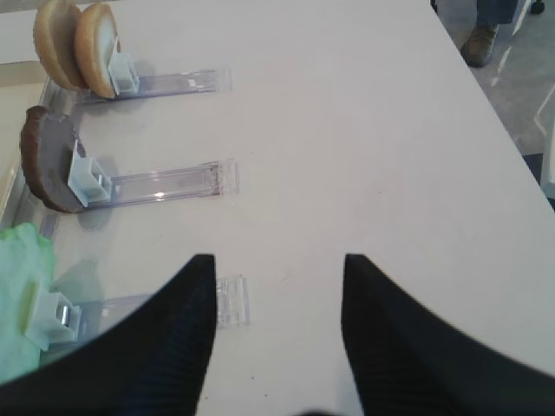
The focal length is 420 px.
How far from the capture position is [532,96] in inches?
65.60

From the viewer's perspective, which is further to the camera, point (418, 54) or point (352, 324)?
point (418, 54)

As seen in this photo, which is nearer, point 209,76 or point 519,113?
point 209,76

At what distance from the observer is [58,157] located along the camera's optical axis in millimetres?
349

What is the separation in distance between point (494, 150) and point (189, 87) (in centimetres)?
33.1

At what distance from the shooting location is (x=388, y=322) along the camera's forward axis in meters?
0.082

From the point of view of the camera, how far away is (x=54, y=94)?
48.0 cm

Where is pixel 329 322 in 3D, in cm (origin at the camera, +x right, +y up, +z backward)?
(3.7, -9.6, -31.8)

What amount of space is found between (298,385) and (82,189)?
24.3 centimetres

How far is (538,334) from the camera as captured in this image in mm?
306

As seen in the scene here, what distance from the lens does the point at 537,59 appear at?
5.918ft

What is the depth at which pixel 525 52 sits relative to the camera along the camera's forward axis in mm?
1835

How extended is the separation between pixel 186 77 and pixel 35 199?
211 mm

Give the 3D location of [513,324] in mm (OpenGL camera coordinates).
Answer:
(170, -95, -311)

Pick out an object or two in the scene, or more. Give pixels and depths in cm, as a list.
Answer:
- patty (48, 160): 33.2 cm

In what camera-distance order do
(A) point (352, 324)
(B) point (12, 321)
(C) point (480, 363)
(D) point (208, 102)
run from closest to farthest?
1. (C) point (480, 363)
2. (A) point (352, 324)
3. (B) point (12, 321)
4. (D) point (208, 102)

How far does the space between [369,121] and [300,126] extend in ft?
0.238

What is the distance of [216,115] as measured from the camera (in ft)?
1.509
